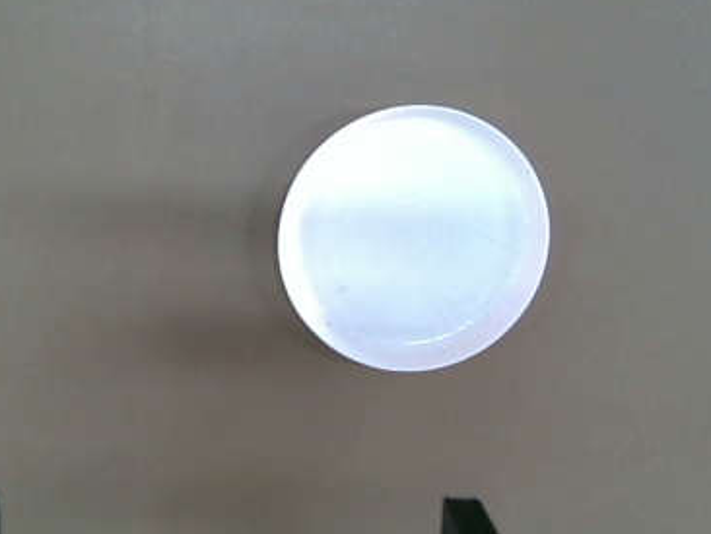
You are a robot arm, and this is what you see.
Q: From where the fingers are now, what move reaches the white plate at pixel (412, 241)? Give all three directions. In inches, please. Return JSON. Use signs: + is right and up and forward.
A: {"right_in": 4.3, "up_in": 0.7, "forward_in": 14.2}
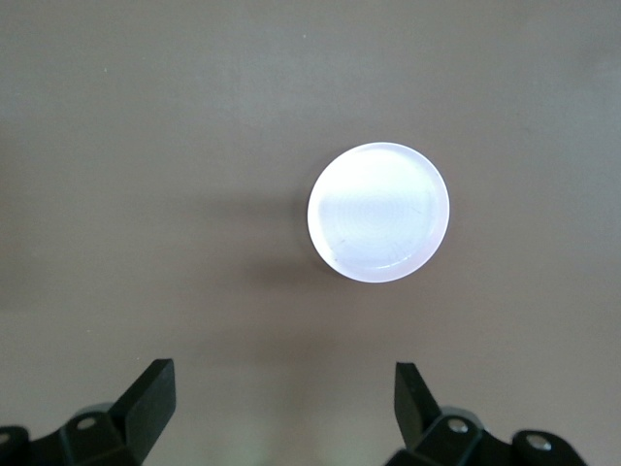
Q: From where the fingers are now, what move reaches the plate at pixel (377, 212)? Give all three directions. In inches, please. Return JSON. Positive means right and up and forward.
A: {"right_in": 3.9, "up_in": 2.0, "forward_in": 13.4}
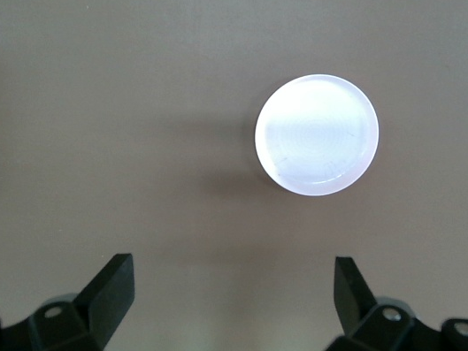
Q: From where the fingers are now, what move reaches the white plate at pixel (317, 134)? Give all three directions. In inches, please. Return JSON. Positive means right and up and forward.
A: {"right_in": 4.0, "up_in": 1.0, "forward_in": 14.2}
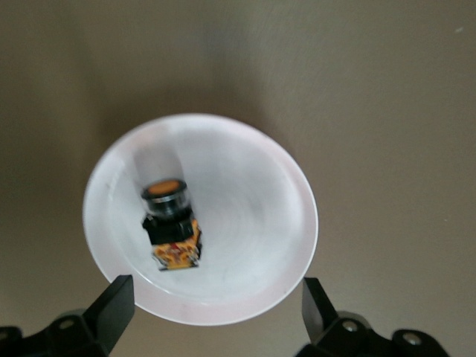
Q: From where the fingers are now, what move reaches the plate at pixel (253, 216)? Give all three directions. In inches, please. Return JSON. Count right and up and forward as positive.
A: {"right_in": 0.9, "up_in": 0.8, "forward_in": 3.0}
